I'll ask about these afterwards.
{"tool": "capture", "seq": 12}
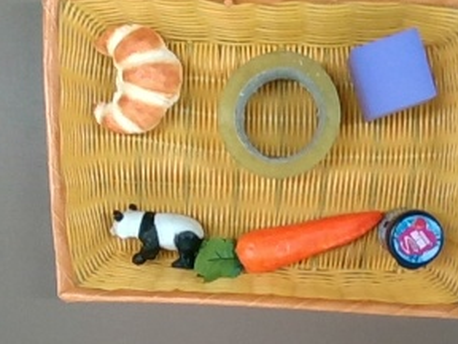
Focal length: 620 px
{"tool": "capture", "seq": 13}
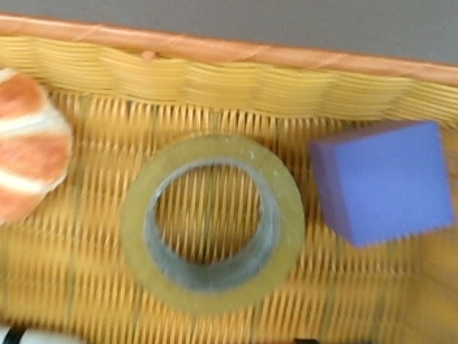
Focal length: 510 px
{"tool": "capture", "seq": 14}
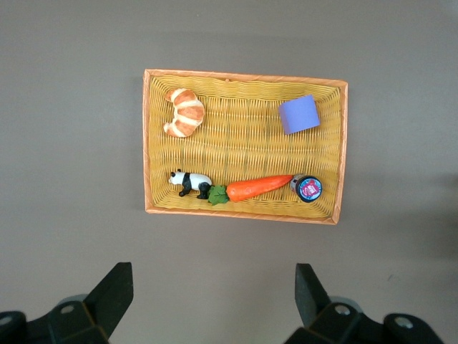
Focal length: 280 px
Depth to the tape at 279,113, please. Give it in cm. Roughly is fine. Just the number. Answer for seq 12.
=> 61
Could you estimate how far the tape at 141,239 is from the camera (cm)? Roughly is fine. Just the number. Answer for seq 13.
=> 31
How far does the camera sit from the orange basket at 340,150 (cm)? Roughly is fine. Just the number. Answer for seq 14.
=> 54
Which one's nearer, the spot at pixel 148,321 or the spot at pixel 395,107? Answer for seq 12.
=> spot at pixel 395,107
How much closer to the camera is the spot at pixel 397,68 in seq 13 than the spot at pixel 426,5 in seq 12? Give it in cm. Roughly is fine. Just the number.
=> 25
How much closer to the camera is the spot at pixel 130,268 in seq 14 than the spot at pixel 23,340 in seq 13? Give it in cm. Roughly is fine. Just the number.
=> 18
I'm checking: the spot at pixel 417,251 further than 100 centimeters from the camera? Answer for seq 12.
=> nope
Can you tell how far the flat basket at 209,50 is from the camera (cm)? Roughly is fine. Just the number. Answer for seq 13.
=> 28
